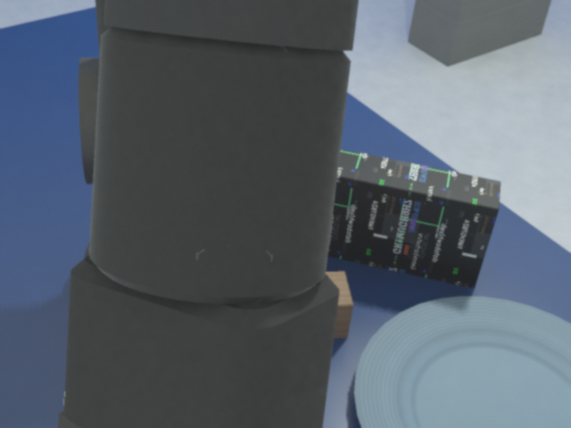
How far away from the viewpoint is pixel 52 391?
629 millimetres

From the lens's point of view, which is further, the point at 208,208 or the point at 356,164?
the point at 356,164

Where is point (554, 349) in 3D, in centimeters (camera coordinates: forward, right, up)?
(68.9, 22.2, -11.2)

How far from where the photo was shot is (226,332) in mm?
219

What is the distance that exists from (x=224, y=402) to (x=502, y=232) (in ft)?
2.09

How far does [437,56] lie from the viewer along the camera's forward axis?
2.95 m

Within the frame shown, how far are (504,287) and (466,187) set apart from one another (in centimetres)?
10.9

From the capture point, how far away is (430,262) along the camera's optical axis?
29.32 inches

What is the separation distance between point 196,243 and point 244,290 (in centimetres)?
1.8

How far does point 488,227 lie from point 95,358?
516 mm

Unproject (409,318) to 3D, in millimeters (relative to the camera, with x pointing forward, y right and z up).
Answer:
(698, 103, -88)

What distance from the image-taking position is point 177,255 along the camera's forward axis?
217mm

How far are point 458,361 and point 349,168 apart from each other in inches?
7.29

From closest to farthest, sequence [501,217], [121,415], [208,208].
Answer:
[208,208]
[121,415]
[501,217]

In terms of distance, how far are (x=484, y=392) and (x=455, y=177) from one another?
184 millimetres

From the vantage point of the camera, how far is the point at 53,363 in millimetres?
650

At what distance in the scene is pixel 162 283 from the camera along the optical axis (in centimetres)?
22.0

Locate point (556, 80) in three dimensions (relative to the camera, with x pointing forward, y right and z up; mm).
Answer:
(2914, 946, 466)

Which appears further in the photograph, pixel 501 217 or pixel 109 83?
pixel 501 217

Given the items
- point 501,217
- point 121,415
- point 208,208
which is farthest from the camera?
point 501,217

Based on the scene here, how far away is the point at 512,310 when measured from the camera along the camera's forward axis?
71.5cm

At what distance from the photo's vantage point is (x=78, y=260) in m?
0.74

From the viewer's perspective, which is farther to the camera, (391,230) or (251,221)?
(391,230)
